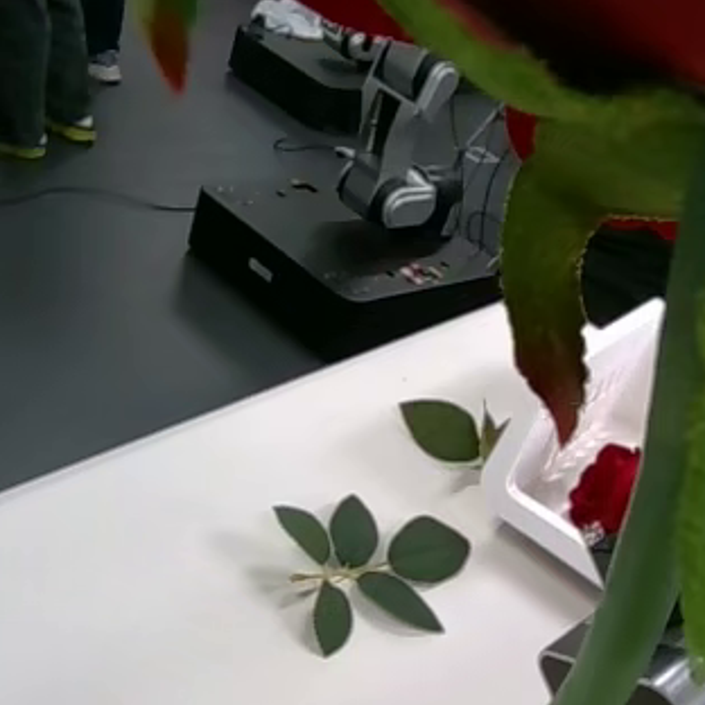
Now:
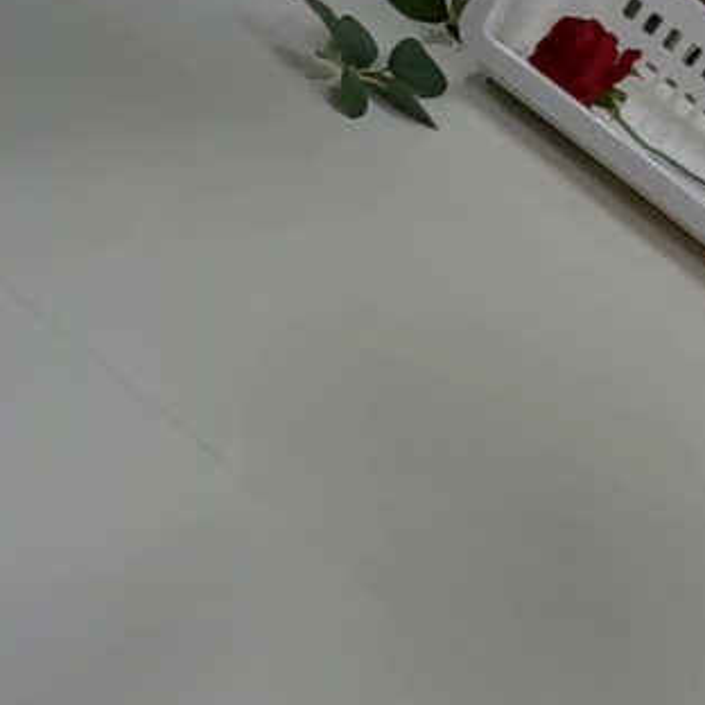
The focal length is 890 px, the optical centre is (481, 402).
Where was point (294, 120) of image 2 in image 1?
[244, 688]
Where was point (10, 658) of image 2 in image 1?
out of view
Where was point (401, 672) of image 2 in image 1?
out of view
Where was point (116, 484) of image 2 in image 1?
out of view
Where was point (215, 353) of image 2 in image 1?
out of view
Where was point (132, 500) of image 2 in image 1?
out of view
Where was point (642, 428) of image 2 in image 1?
out of view
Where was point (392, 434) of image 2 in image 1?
out of view
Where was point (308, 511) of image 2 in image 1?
out of view
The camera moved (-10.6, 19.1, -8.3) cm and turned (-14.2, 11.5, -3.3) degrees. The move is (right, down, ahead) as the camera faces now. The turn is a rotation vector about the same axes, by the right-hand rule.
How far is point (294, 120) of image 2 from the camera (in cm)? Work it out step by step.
Match in image 1: (244, 688)
Lens distortion: small
Without the rotation = (244, 688) rotated by (14.2, -11.5, 3.3) degrees = (44, 451)
Parallax in y = 451 - 120 = 331 px
Pixels from centre = 451 - 402 = 49 px
Depth = (focal length * move down - pixels from centre * move ahead) / parallax = (890 * 19.1 - 49 * (-8.3)) / 331 = (16999 - (-406.7)) / 331 = 17405.7 / 331 = 52.6 cm
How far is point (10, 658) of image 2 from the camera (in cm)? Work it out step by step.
Match in image 1: out of view, so can't triangulate
Depth ~ 24.1 cm
